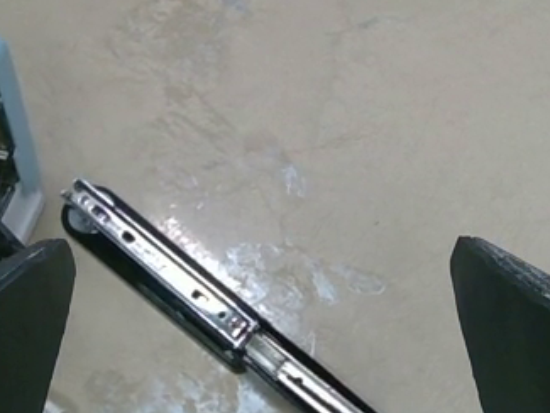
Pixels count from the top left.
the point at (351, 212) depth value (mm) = 395
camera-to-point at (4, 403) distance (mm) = 113
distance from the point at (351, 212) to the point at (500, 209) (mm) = 86
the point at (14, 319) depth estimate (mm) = 117
